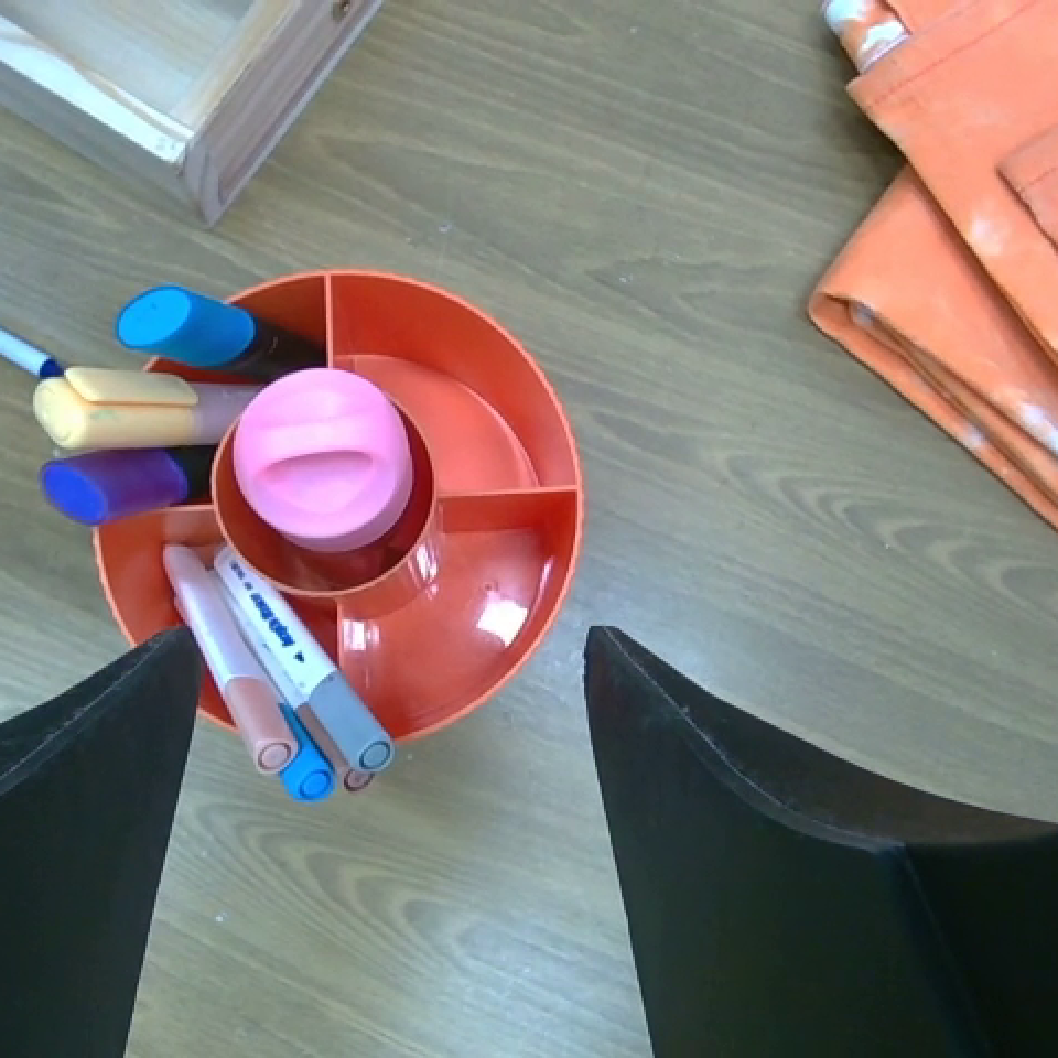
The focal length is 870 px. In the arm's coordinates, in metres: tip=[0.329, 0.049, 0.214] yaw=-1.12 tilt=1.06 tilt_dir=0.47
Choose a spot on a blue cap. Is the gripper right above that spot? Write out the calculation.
Blue cap: at (179, 325)
Where the gripper would land: (422, 675)
Gap right in the picture ≈ -0.060 m
Gap up in the picture ≈ 0.090 m
Picture right, in the arm's axes = (cos(yaw), sin(yaw)) = (cos(-1.12), sin(-1.12)) = (0.436, -0.900)
Picture up, in the arm's axes = (-sin(yaw), cos(yaw)) = (0.900, 0.436)
Move = gap right × picture right + gap up × picture up = -0.060 × (0.436, -0.900) + 0.090 × (0.900, 0.436) = (0.055, 0.093) m
New position = tip + move = (0.329, 0.049) + (0.055, 0.093) = (0.384, 0.142) m
Length of the move = √(0.055² + 0.093²) = 0.108 m
Lined up (within 0.02 m)? 0.108 ≥ 0.02, so no
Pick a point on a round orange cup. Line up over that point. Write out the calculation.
Round orange cup: at (439, 622)
Where the gripper would land: (422, 675)
Gap right in the picture ≈ 0.007 m
Gap up in the picture ≈ 0.020 m
Picture right, in the arm's axes = (cos(yaw), sin(yaw)) = (cos(-1.12), sin(-1.12)) = (0.436, -0.900)
Picture up, in the arm's axes = (-sin(yaw), cos(yaw)) = (0.900, 0.436)
Move = gap right × picture right + gap up × picture up = 0.007 × (0.436, -0.900) + 0.020 × (0.900, 0.436) = (0.021, 0.002) m
New position = tip + move = (0.329, 0.049) + (0.021, 0.002) = (0.350, 0.051) m
Length of the move = √(0.021² + 0.002²) = 0.021 m
Lined up before moving (within 0.02 m)? 0.021 ≥ 0.02, so no
